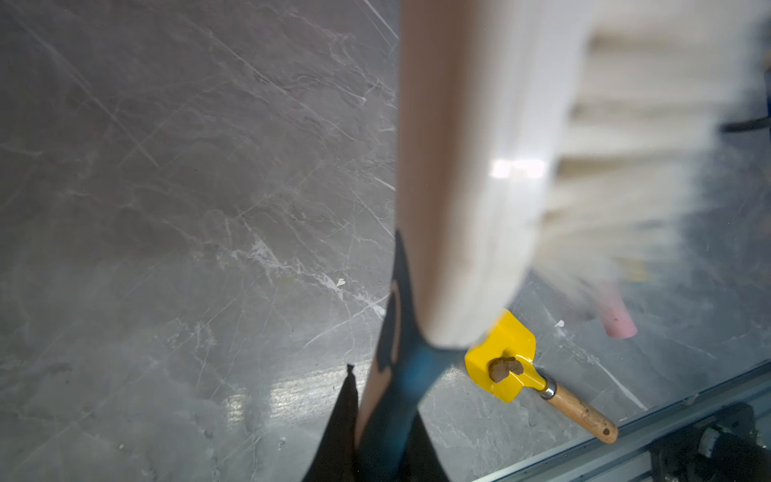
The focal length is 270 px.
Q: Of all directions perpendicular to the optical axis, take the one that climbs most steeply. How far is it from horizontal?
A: Approx. 18°
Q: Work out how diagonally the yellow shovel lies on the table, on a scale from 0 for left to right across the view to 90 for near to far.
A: Approx. 38°
